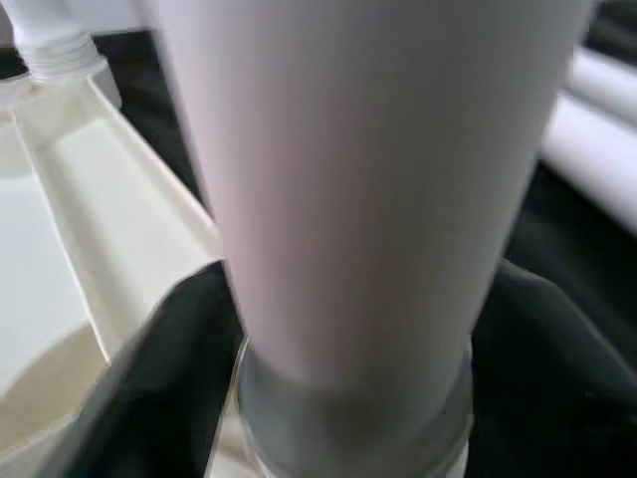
measured depth of the point at (x=61, y=41):
303 millimeters
the point at (x=258, y=297) depth from viewpoint:
57 millimeters
the point at (x=343, y=442) depth:
62 millimeters
Distance (the point at (x=78, y=62), the point at (x=473, y=378)):
358 millimeters
camera range to the point at (x=42, y=48):
298 millimeters
the point at (x=64, y=42) camera depth:
304 millimeters
the point at (x=61, y=41) ↔ the point at (x=258, y=297) distance:
345 millimeters
depth of the point at (x=78, y=62):
310 millimeters
